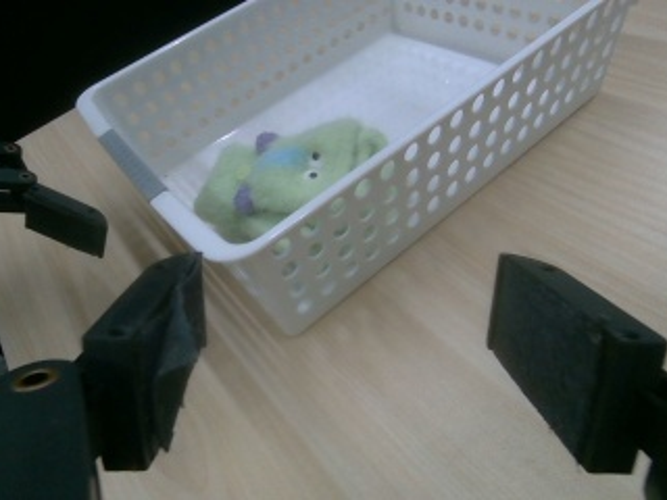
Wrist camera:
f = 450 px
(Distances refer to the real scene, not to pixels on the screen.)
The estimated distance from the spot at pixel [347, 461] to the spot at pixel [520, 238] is 5.8 in.
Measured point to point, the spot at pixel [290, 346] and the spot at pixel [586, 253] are 6.2 in apart.
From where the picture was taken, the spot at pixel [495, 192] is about 10.8 in away.
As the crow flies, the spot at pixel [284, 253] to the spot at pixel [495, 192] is 5.8 in.
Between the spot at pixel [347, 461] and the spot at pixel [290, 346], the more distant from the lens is the spot at pixel [290, 346].
